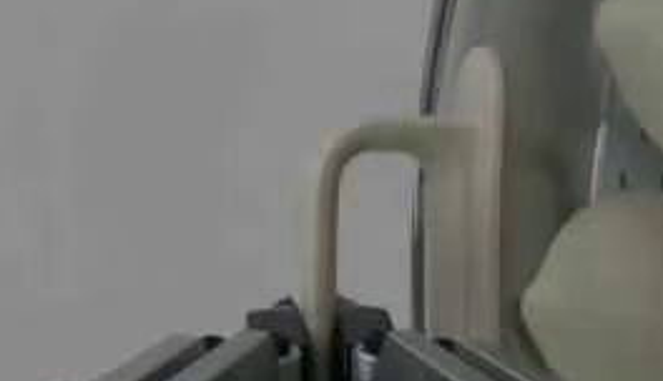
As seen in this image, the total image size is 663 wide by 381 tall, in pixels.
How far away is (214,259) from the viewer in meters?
0.501

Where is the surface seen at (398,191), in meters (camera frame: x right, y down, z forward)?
(0.040, 0.000, 0.510)

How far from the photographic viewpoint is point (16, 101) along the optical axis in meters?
0.487

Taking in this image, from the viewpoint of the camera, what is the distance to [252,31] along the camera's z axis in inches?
19.84

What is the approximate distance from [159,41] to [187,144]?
6.6cm

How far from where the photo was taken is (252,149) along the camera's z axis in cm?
50.5

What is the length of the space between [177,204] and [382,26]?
168mm

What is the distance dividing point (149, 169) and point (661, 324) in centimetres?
32.6

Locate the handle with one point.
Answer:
(327, 229)

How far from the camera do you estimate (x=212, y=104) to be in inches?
19.75

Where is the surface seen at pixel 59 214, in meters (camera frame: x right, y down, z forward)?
(-0.164, 0.014, 0.491)

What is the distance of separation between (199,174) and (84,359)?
0.421ft

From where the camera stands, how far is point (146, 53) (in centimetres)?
49.7

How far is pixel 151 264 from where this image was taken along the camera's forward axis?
1.628 ft

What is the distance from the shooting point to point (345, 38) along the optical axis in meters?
0.510
